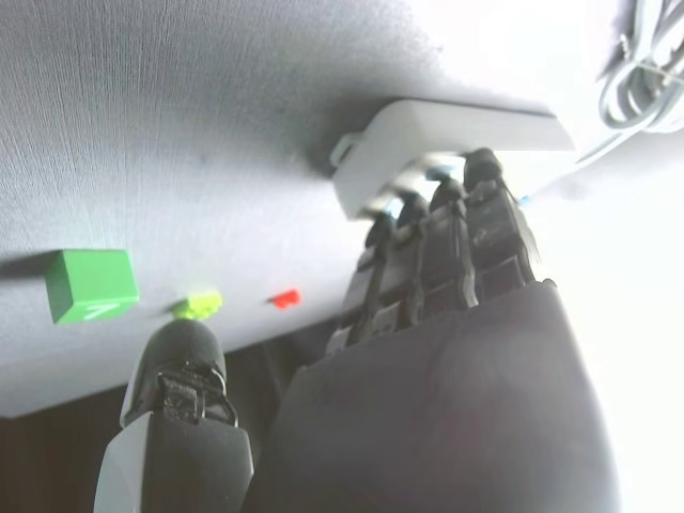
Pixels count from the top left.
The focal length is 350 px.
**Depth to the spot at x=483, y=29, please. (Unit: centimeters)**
12.0 centimeters, roughly.

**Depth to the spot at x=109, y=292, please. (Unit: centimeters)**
About 15.0 centimeters.

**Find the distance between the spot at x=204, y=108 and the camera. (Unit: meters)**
The depth is 0.107 meters.

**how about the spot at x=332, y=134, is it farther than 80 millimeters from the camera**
yes

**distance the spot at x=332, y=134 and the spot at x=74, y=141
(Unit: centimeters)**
Around 8.8 centimeters.

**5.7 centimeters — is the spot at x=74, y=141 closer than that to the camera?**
no

